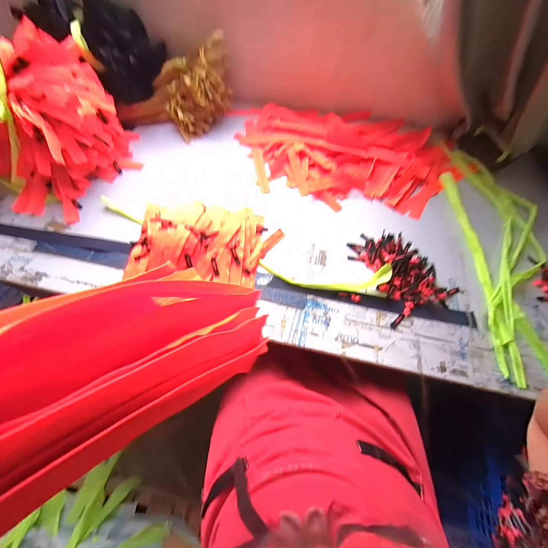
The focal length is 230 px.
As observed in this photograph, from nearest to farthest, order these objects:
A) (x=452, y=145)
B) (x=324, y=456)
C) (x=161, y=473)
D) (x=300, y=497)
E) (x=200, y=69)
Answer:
(x=300, y=497), (x=324, y=456), (x=200, y=69), (x=452, y=145), (x=161, y=473)

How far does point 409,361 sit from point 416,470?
0.630 feet

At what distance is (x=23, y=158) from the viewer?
2.189ft

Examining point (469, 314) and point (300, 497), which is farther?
point (469, 314)

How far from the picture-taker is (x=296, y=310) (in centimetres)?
56.7

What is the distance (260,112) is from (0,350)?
1.038 m

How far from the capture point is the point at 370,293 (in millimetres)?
587

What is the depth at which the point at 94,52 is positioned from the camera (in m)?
0.719

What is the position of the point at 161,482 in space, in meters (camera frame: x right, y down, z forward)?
(-0.447, 0.825, 0.921)

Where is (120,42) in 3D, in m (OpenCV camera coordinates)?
(-0.452, -0.680, 0.685)

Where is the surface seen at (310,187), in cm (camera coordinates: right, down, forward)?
(11.5, -27.2, 73.2)

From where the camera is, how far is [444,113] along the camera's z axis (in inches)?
30.36

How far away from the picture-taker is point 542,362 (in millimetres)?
511

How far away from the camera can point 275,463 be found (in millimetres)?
375

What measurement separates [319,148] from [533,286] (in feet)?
2.307

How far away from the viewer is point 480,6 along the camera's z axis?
0.608 meters

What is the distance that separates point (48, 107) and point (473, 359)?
3.887ft

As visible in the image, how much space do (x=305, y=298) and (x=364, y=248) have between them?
0.721ft

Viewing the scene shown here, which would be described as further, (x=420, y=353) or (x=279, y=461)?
(x=420, y=353)

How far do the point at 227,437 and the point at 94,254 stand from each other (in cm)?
57.9

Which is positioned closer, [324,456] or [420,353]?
[324,456]

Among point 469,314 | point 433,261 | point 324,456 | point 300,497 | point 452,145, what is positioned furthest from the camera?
point 452,145

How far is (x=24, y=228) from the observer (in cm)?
65.4
